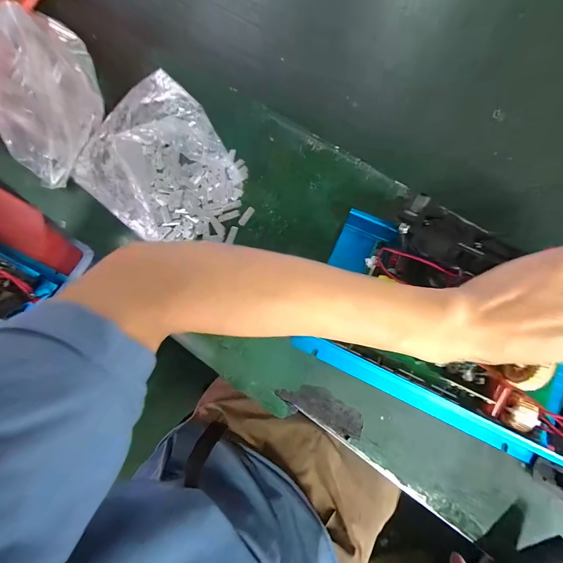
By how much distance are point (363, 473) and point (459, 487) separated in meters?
0.18

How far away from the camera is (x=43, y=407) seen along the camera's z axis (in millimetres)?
127

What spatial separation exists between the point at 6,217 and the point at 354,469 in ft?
3.05

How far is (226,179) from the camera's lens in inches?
13.16

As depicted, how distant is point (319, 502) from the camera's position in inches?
15.25

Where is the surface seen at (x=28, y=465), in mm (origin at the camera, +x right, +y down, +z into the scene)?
(-113, 83, 119)

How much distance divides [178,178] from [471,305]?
344 mm

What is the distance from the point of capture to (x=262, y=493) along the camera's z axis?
353mm

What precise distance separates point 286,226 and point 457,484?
328mm

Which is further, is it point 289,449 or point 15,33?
point 289,449

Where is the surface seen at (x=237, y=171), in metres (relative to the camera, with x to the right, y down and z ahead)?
(-0.056, -0.140, 0.336)

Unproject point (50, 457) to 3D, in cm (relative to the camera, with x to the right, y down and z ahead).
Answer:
(-10.9, 8.3, 12.5)

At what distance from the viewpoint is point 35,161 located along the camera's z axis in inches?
13.11

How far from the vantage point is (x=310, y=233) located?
320 mm

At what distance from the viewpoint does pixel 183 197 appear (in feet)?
1.11

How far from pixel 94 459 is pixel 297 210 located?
285 millimetres

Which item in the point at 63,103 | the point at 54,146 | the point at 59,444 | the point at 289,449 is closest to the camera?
the point at 59,444

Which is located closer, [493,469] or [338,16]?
[493,469]

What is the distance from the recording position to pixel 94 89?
352 millimetres

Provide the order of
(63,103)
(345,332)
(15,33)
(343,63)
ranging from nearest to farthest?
(345,332), (15,33), (63,103), (343,63)

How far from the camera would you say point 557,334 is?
17.3 cm

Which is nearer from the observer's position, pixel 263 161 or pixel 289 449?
pixel 263 161

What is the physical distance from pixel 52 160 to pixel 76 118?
0.07 meters
